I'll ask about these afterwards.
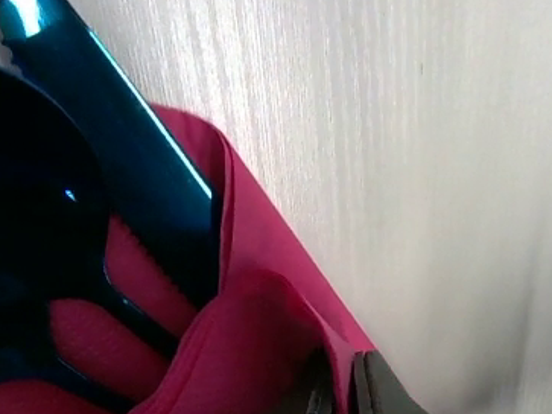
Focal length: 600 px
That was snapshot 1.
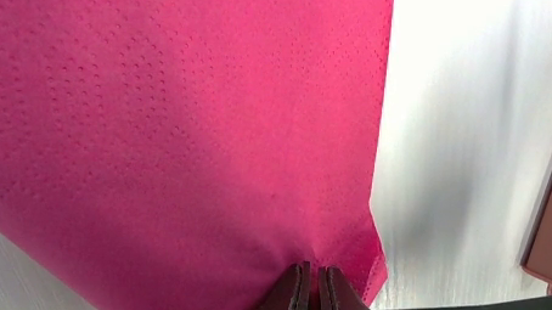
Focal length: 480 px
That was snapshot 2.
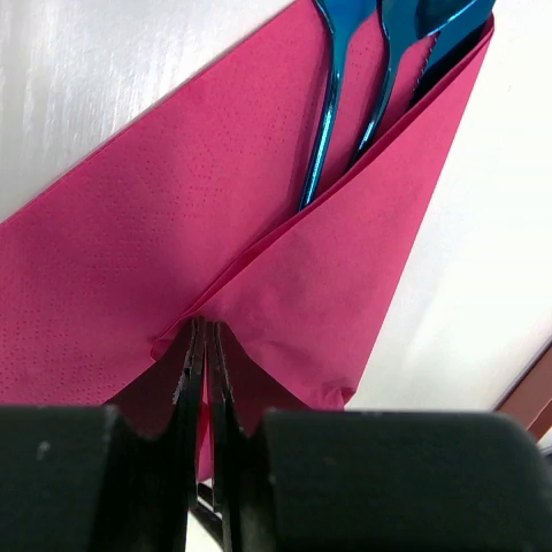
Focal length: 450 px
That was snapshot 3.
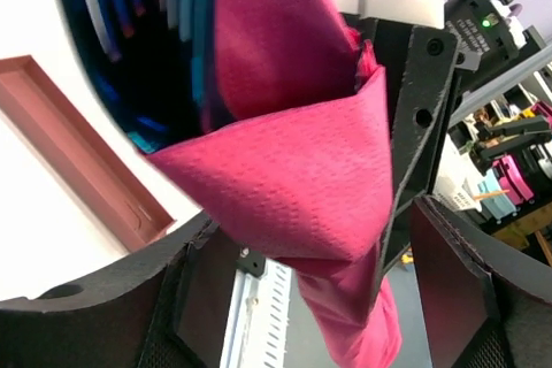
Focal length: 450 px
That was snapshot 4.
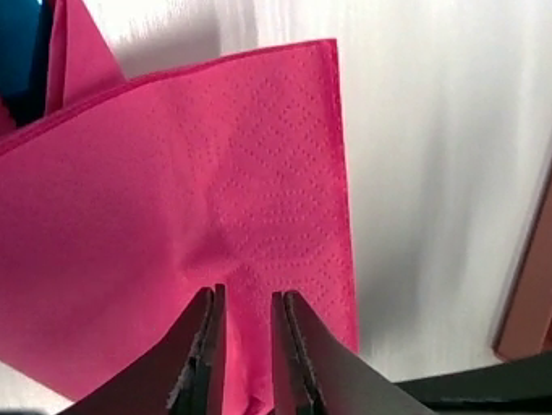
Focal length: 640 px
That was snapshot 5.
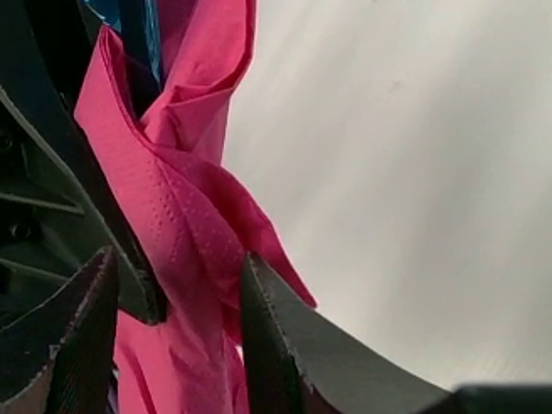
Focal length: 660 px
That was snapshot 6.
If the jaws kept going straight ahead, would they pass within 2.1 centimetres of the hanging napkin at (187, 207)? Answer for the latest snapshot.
yep
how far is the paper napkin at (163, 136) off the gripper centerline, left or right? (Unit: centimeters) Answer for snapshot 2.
3.0 centimetres to the left
